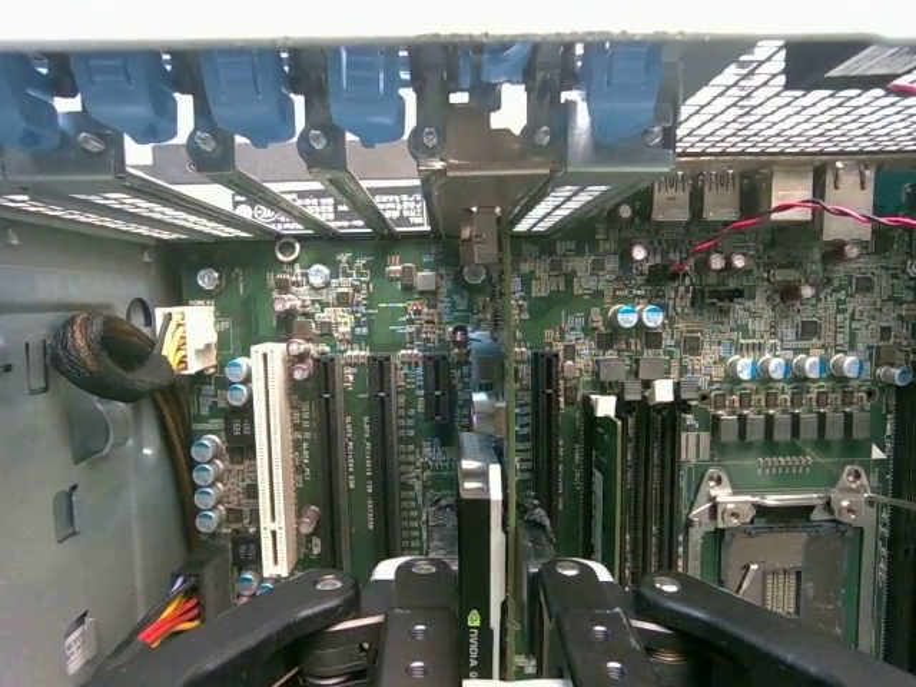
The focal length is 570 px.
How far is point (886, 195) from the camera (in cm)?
20.7
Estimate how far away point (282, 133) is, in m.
0.096
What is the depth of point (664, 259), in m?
0.211
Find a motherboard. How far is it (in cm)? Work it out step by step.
Location: (692, 421)
Endpoints: (195, 459), (895, 417)
Apparent size = √((895 - 195)² + (459 - 417)²) = 701 px
Actual size ≈ 27.1 cm
Distance = focal length × actual size / apparent size = 570 × 27.1 / 701 = 22.0 cm
